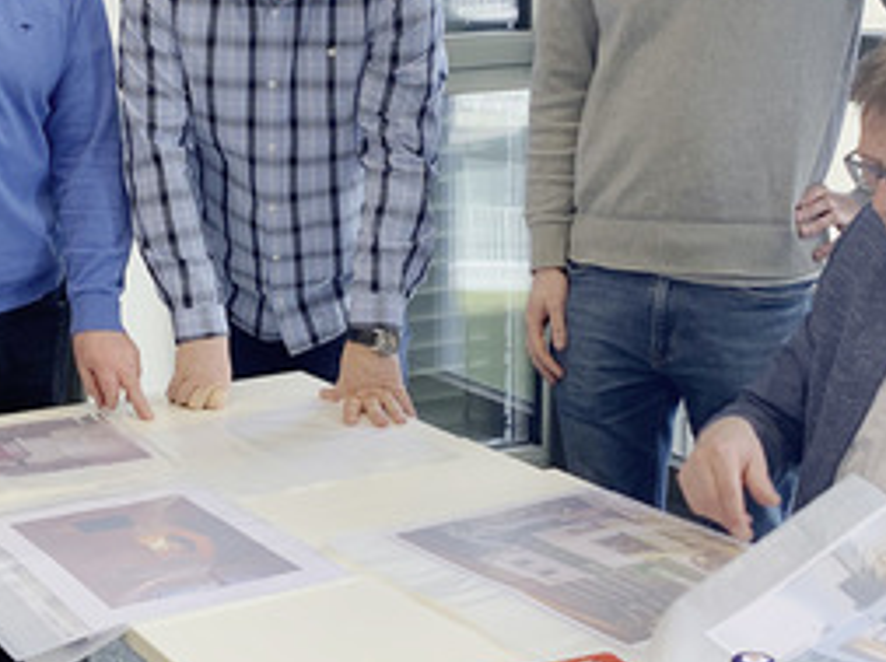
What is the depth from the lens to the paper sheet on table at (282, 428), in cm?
180.0
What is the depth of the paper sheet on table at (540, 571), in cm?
143.8
